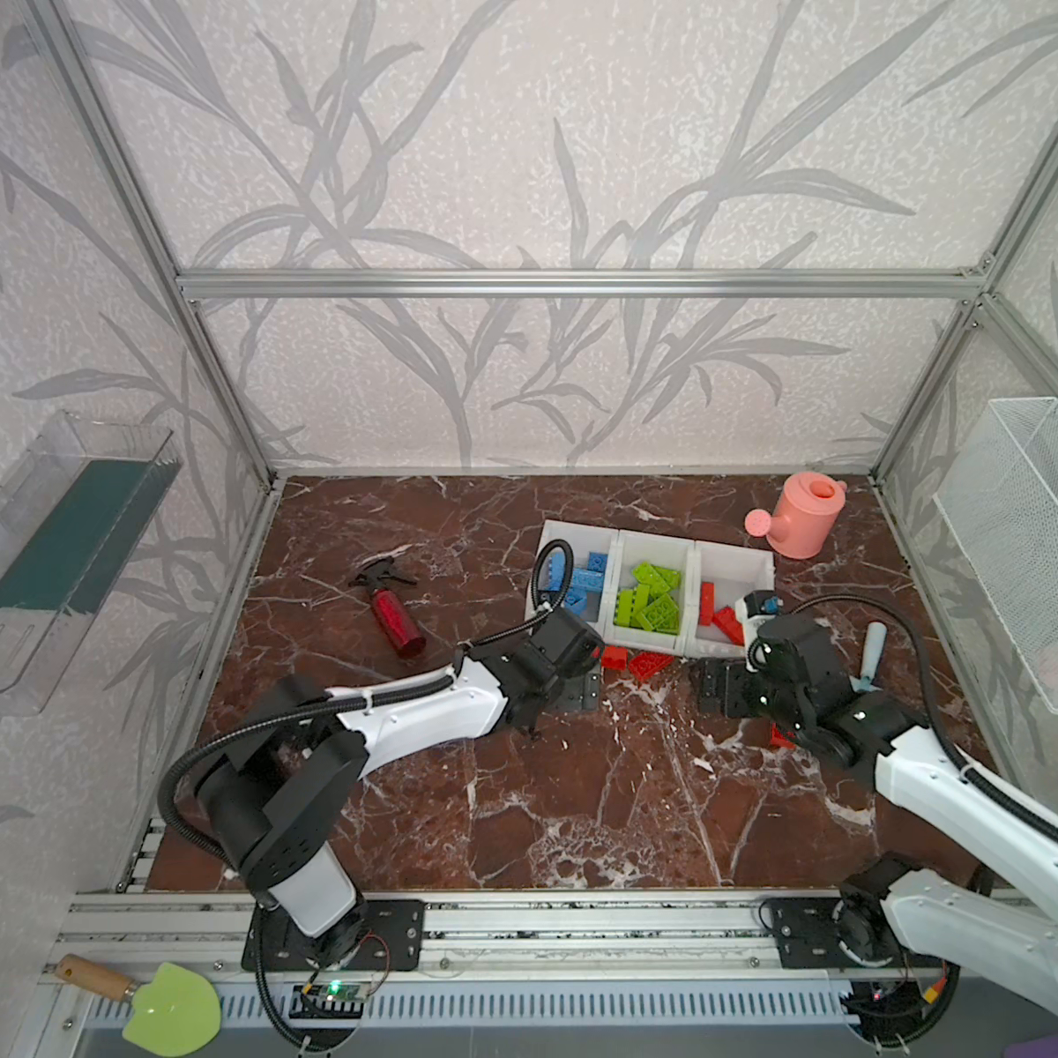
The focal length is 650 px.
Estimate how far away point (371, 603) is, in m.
1.014
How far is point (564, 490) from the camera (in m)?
1.208
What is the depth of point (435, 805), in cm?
85.0
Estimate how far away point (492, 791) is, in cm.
86.2
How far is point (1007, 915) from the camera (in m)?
0.547
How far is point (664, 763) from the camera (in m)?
0.884
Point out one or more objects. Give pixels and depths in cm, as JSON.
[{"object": "green lego", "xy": [642, 618], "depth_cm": 96.8}, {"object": "green lego", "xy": [663, 614], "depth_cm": 98.2}, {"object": "green lego", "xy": [646, 573], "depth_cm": 105.8}, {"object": "red lego by bin", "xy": [644, 666], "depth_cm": 95.3}, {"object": "green lego near bottle", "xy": [625, 599], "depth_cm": 101.7}, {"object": "red lego", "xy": [707, 598], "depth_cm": 101.4}]
